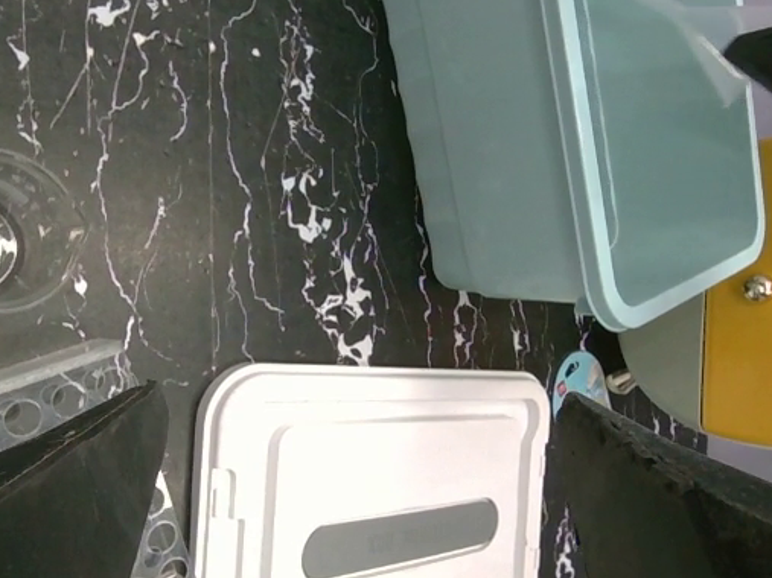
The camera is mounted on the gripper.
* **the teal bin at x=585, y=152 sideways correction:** right 0.109 meters
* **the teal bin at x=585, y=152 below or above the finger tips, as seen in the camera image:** above
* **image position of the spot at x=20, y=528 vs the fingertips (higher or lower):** lower
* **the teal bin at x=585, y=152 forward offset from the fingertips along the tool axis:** 0.185 meters
